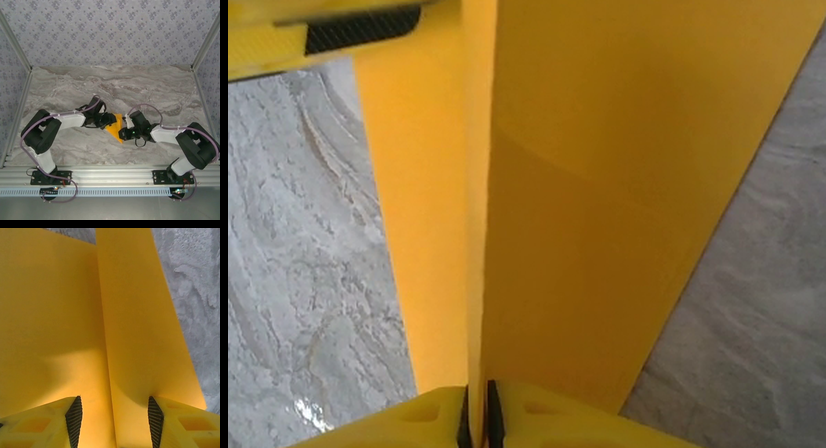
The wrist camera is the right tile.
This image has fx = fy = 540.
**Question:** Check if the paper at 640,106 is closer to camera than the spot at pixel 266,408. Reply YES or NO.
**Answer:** YES.

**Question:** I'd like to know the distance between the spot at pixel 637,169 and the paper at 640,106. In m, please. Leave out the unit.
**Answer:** 0.010

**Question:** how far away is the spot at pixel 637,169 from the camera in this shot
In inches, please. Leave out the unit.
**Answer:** 3.7

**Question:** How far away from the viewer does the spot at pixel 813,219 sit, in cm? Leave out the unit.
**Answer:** 8.4

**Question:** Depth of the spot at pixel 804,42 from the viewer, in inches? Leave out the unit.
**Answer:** 3.3

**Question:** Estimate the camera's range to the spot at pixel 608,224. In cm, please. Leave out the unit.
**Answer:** 9.6

